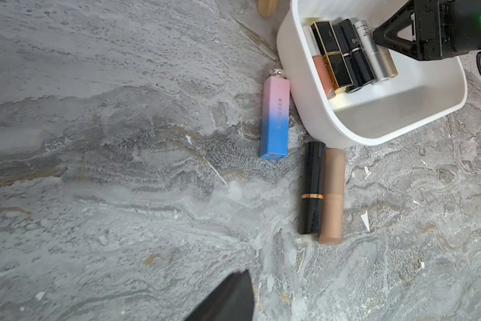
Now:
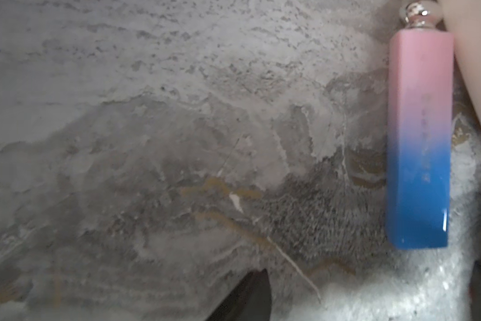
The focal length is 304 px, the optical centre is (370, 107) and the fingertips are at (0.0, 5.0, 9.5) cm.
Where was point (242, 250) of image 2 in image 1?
[190, 161]
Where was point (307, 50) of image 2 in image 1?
[227, 80]
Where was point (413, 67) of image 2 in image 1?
[275, 89]
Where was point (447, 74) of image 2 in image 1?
[287, 95]
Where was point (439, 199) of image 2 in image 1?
[284, 136]
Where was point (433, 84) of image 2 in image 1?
[282, 96]
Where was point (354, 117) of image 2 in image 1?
[246, 110]
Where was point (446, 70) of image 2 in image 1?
[287, 93]
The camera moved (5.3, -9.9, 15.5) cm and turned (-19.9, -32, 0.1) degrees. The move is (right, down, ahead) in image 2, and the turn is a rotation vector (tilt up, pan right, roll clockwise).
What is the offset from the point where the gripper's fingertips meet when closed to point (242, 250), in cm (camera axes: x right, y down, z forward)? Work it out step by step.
In image 1: (190, 161)
Lens distortion: small
Without the rotation = (190, 161) rotated by (19.9, 32, -0.1) degrees = (379, 52)
Disparity in y = 52 - 250 = -198 px
Pixels from centre = 52 - 107 = -55 px
Depth = (focal length * move down - pixels from centre * move ahead) / disparity = (304 * (-9.9) - (-55) * 15.5) / (-198) = (-3009.6 - (-852.5)) / (-198) = -2157.1 / (-198) = 10.9 cm
Right of the camera ≈ -4.6 cm
Down from the camera ≈ 4.8 cm
Offset = (right, down, depth) - fingertips = (-4.6, 4.8, 10.9) - (0.0, 5.0, 9.5) = (-4.6, -0.2, 1.4) cm
Would the fingertips close on that exact spot? maybe
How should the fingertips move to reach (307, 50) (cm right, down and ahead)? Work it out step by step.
In image 1: (227, 80)
Lens distortion: small
Without the rotation = (227, 80) rotated by (19.9, 32, -0.1) degrees = (403, -29)
Disparity in x = 403 - 307 = 96 px
Pixels from centre = 403 - 370 = 33 px
Depth = (focal length * move right - pixels from centre * move ahead) / disparity = (304 * 5.3 - 33 * 15.5) / 96 = (1611.2 - 511.5) / 96 = 1099.7 / 96 = 11.5 cm
Right of the camera ≈ -2.4 cm
Down from the camera ≈ -2.0 cm
Offset = (right, down, depth) - fingertips = (-2.4, -2.0, 11.5) - (0.0, 5.0, 9.5) = (-2.4, -7.0, 2.0) cm
Would the fingertips close on that exact spot? no
